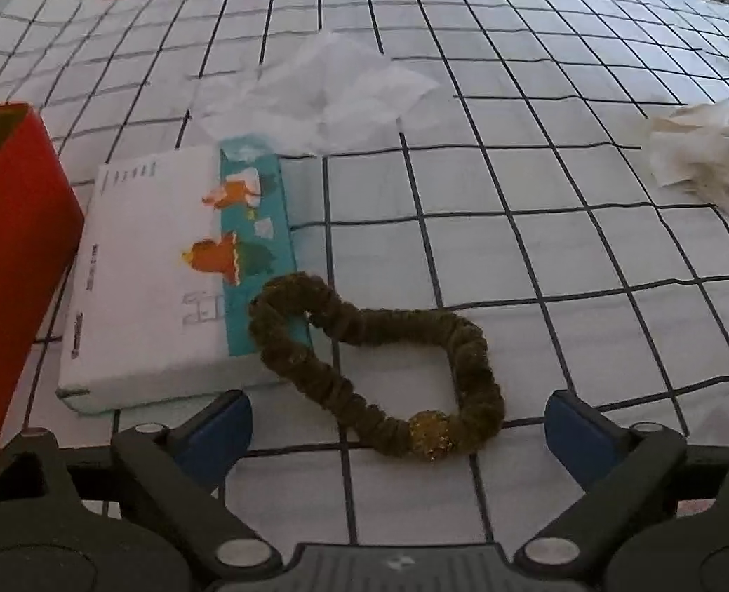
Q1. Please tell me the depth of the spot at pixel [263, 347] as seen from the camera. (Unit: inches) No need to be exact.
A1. Approx. 6 inches.

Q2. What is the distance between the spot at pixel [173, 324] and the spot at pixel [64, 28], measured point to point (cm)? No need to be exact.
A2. Approx. 38 centimeters.

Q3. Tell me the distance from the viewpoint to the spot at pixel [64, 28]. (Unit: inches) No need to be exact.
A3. Approx. 14 inches.

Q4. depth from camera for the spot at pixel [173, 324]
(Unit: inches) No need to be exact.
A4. Approx. 6 inches.

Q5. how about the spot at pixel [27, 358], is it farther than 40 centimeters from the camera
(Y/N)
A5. N.

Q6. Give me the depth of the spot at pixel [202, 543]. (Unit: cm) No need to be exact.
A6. Approx. 6 centimeters.

